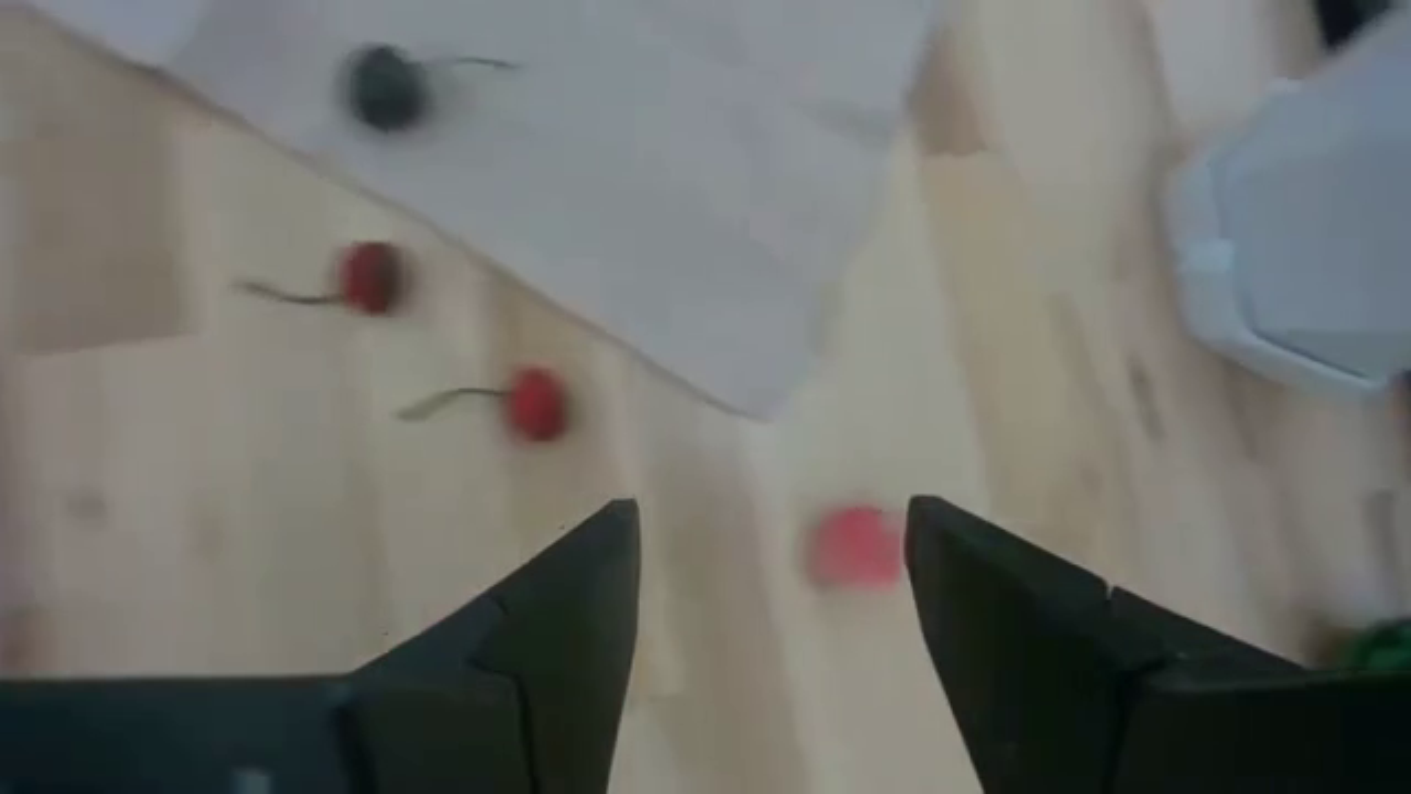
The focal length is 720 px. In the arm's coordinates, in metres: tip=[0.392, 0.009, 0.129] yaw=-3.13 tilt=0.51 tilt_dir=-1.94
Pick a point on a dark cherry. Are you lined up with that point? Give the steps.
Dark cherry: at (389, 82)
Where the gripper would land: (656, 500)
Gap right in the image ≈ -0.090 m
Gap up in the image ≈ 0.133 m
Image right, in the arm's axes = (cos(yaw), sin(yaw)) = (cos(-3.13), sin(-3.13)) = (-1.000, -0.012)
Image up, in the arm's axes = (-sin(yaw), cos(yaw)) = (0.012, -1.000)
Move = gap right · image right + gap up · image up = -0.090 · (-1.000, -0.012) + 0.133 · (0.012, -1.000) = (0.092, -0.132) m
Target = tip + move = (0.392, 0.009) + (0.092, -0.132) = (0.484, -0.123) m
Distance to move = √(0.092² + (-0.132)²) = 0.161 m
Lined up (within 0.02 m)? 0.161 ≥ 0.02, so no
